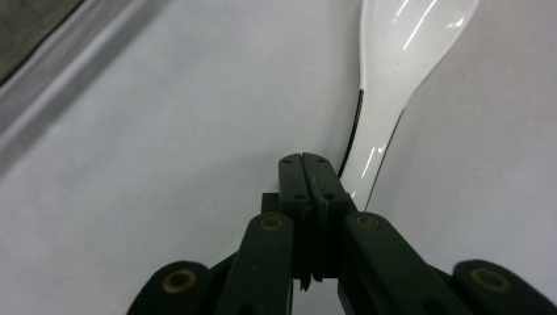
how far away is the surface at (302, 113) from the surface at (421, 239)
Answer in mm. 73 mm
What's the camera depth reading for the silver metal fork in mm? I'd need a view that shows the silver metal fork, and this one doesn't.
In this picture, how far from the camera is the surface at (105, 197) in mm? 112 mm
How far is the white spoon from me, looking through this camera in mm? 120 mm
